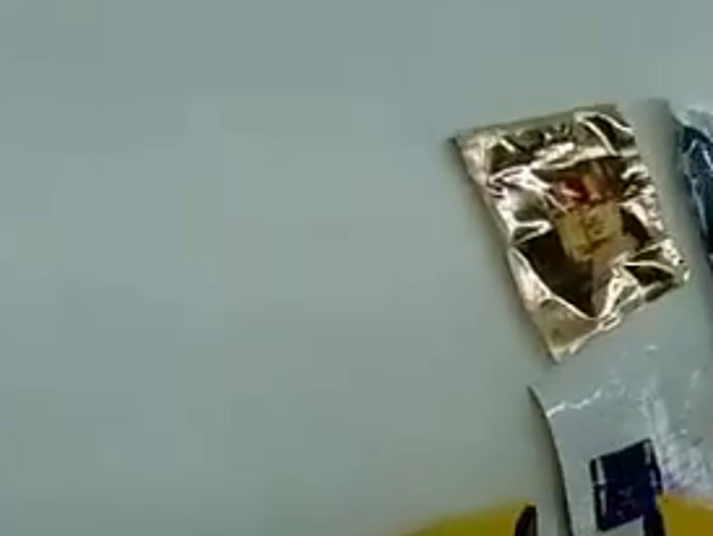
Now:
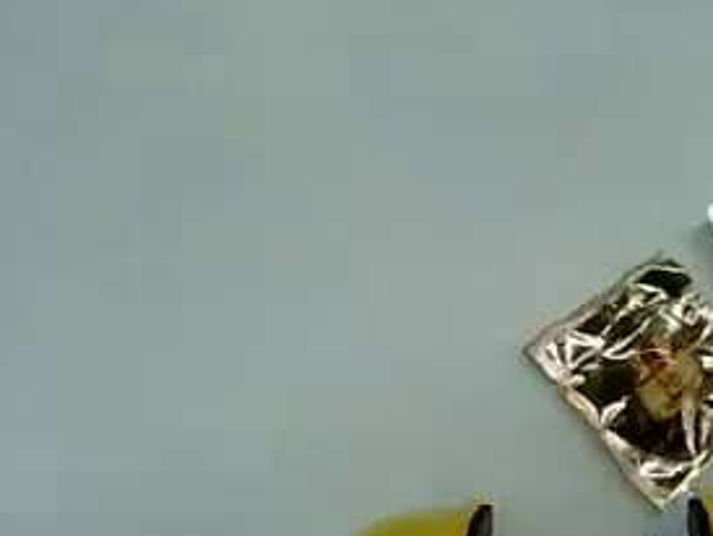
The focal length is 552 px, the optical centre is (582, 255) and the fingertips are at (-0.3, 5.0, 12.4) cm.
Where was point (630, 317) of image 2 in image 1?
[567, 147]
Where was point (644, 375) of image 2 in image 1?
[566, 208]
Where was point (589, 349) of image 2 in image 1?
[517, 163]
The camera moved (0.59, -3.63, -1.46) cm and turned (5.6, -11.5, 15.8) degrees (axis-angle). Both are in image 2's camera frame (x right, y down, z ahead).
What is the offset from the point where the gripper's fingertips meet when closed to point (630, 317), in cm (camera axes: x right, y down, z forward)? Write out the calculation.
In image 1: (567, 147)
Lens distortion: small
Without the rotation = (567, 147) rotated by (-5.6, 11.5, -15.8) degrees = (655, 194)
Parallax in y = 194 − 317 = -123 px
Pixels from centre = 194 − 255 = -61 px
Depth = (focal length × move down − pixels from centre × move ahead) / parallax = (552 × (-3.63) − (-61) × (-1.46)) / (-123) = (-2003.76 − 89.06) / (-123) = -2092.82 / (-123) = 17.0 cm
Right of the camera = (x − centre x) × depth / focal length = (630 − 582) × 17.0 / 552 = 1.5 cm
Down from the camera = (y − centre y) × depth / focal length = (317 − 255) × 17.0 / 552 = 1.9 cm
Offset = (right, down, depth) − fingertips = (1.5, 1.9, 17.0) − (-0.3, 5.0, 12.4) = (1.8, -3.1, 4.6) cm
Between the fingers? no
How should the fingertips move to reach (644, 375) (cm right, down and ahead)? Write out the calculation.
In image 1: (566, 208)
Lens distortion: small
Without the rotation = (566, 208) rotated by (-5.6, 11.5, -15.8) degrees = (671, 252)
Parallax in y = 252 − 375 = -123 px
Pixels from centre = 252 − 255 = -3 px
Depth = (focal length × move down − pixels from centre × move ahead) / parallax = (552 × (-3.63) − (-3) × (-1.46)) / (-123) = (-2003.76 − 4.38) / (-123) = -2008.14 / (-123) = 16.3 cm
Right of the camera = (x − centre x) × depth / focal length = (644 − 582) × 16.3 / 552 = 1.8 cm
Down from the camera = (y − centre y) × depth / focal length = (375 − 255) × 16.3 / 552 = 3.5 cm
Offset = (right, down, depth) − fingertips = (1.8, 3.5, 16.3) − (-0.3, 5.0, 12.4) = (2.1, -1.5, 3.9) cm
Between the fingers? no
